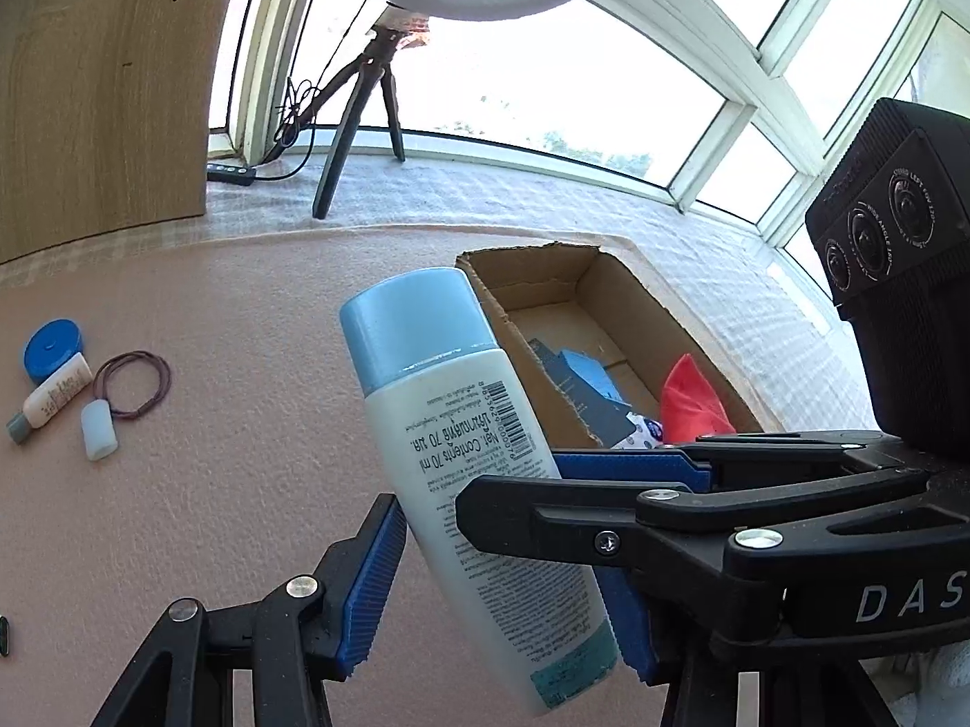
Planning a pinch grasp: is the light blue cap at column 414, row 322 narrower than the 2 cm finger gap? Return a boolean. False
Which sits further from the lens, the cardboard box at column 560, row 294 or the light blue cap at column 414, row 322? The cardboard box
